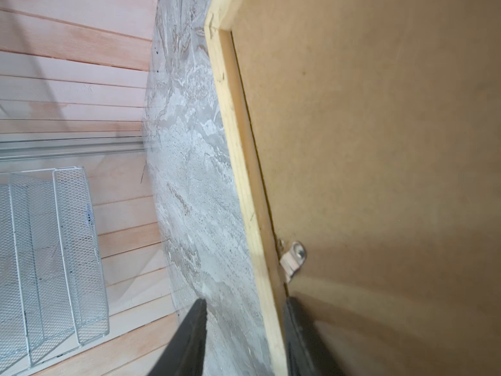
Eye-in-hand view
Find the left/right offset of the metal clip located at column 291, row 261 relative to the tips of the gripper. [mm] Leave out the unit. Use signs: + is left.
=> -21
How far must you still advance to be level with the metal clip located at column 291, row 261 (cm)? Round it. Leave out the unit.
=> 1
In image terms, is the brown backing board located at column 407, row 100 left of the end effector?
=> No.
